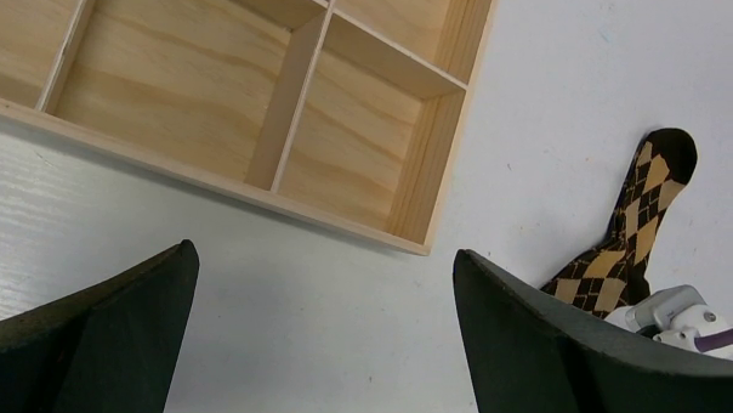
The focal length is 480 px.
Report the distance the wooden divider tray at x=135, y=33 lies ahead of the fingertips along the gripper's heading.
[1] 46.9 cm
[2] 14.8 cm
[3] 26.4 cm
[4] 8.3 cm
2
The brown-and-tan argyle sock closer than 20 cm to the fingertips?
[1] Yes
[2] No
2
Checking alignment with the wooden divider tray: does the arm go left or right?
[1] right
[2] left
2
